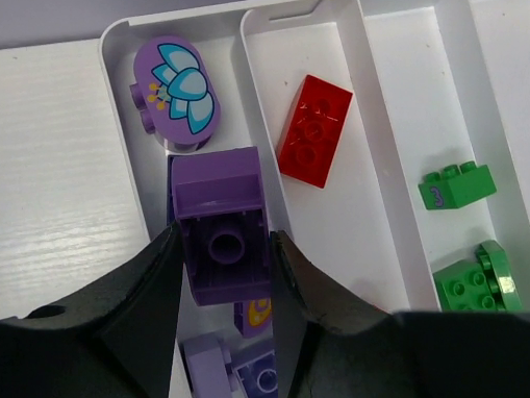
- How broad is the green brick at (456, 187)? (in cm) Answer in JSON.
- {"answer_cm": 2.6}
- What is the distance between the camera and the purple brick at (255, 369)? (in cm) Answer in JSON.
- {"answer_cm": 23.4}
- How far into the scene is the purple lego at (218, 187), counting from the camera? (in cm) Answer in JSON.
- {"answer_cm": 13.9}
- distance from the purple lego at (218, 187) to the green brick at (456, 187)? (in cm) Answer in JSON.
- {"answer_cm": 18.3}
